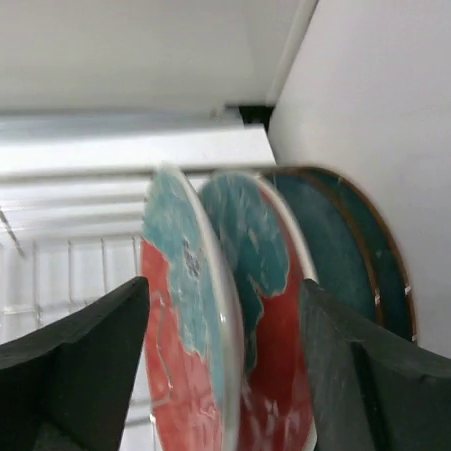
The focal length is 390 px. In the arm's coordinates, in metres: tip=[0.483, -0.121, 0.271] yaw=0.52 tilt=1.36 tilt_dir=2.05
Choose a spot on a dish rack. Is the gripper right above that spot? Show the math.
Dish rack: at (8, 260)
Going straight down, the gripper lands at: (182, 377)
Offset right in the image ≈ -0.174 m
Offset up in the image ≈ 0.100 m
Image right, in the arm's axes = (cos(yaw), sin(yaw)) = (cos(0.52), sin(0.52)) = (0.868, 0.497)
Image up, in the arm's axes = (-sin(yaw), cos(yaw)) = (-0.497, 0.868)
Move = offset right × image right + offset up × image up = -0.174 × (0.868, 0.497) + 0.100 × (-0.497, 0.868) = (-0.201, 0.000) m
Target = tip + move = (0.483, -0.121) + (-0.201, 0.000) = (0.282, -0.121) m
Length of the move = √((-0.201)² + 0.000²) = 0.201 m
Lined up (within 0.02 m)? 0.201 ≥ 0.02, so no
